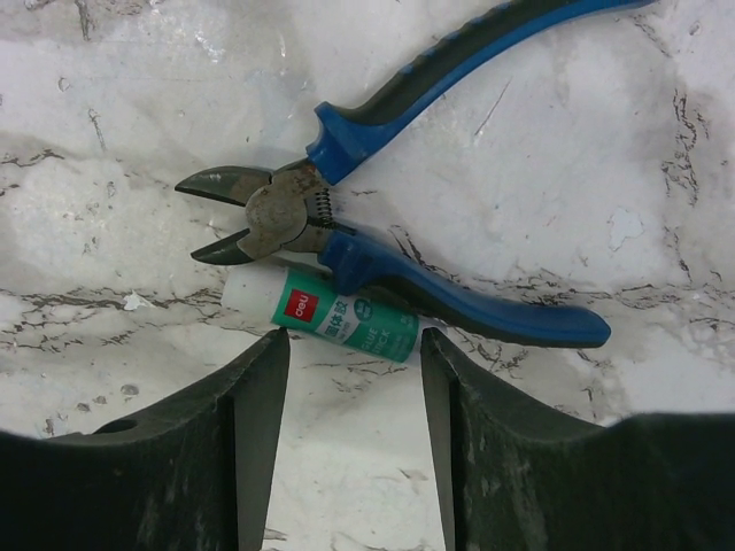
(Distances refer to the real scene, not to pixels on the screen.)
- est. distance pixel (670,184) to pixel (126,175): 18.6 centimetres.
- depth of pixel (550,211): 16.0 centimetres.
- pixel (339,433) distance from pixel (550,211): 12.1 centimetres.
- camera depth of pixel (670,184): 16.1 centimetres.
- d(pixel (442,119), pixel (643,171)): 7.6 centimetres.
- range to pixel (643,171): 15.8 centimetres.
